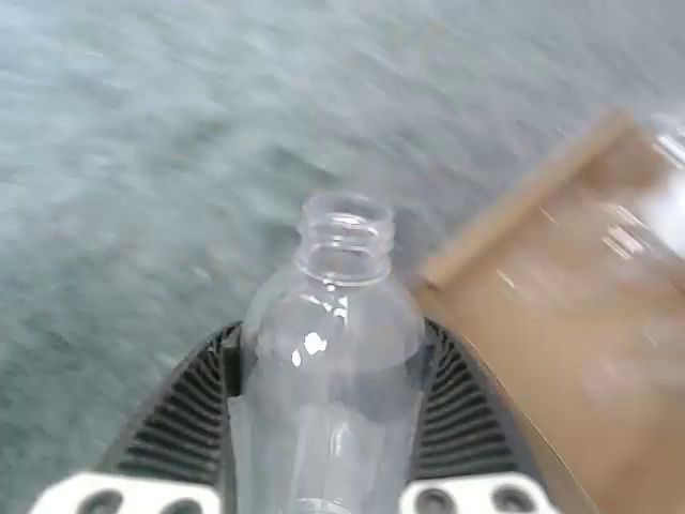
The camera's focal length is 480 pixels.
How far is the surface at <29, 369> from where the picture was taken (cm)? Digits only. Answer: 22.3
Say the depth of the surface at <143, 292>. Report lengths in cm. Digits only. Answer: 23.9
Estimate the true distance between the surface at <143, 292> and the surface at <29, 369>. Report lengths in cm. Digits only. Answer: 6.0
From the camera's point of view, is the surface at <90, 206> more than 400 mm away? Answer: no
